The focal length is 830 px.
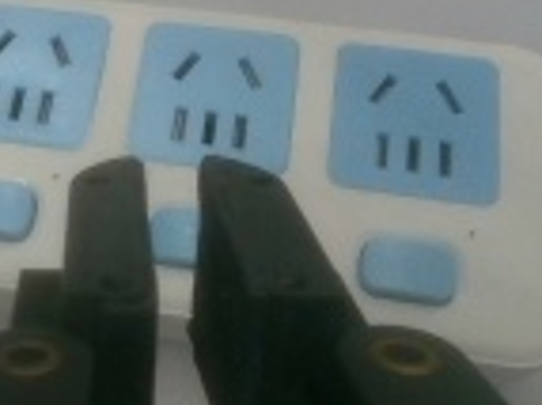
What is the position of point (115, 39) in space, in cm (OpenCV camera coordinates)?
(-3.5, -3.6, 18.0)

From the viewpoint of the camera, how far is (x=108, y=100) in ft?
0.573

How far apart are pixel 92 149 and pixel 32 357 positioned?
10.5cm

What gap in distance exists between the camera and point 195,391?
0.185m

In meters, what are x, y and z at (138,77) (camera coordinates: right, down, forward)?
(-0.029, -0.027, 0.177)

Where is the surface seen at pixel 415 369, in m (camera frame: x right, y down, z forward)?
(0.012, 0.014, 0.074)

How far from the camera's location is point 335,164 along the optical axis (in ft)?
0.576

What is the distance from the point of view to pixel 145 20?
0.598ft

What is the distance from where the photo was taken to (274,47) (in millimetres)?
184

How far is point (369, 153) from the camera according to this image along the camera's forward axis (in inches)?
6.99

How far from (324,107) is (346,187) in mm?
18

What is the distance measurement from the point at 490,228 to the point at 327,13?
7.9cm

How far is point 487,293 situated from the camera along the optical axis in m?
0.171

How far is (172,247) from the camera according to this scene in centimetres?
16.4

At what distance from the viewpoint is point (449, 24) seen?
0.227 metres

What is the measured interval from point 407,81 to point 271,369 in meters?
0.118
